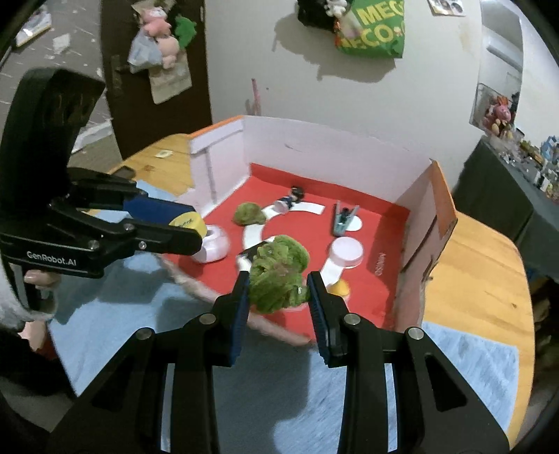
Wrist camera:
[request] Is the green fuzzy ball at (278, 271) nearer to the point the photo was taken from than the point at (155, 95)? Return JSON.
[reply] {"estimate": true}
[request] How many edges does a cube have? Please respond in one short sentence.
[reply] A cube has twelve edges.
[request] From the camera's point of view, how much farther is the point at (190, 67) than the point at (129, 109), in centimeters? Return JSON.
[reply] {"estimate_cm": 22.7}
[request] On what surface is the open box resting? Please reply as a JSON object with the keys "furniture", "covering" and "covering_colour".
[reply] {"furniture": "wooden table", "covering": "cloth", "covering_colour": "light blue"}
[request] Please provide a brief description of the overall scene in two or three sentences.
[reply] A black gripper holds a fuzzy green object in front of an open box with a red interior that contains several small items. The box rests on a light blue cloth spread over a wooden table, and another black mechanical device is visible on the left. In the background, bags and plush toys hang near a pale wall, and a dark-covered surface with assorted objects stands to the right.
[request] Camera-to-point at (352, 285) range, in centimeters? Return JSON.
[reply] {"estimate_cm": 20.4}
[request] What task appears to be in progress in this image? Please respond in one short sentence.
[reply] A gripper appears to be picking up or placing a fuzzy green object at an open box of small items.
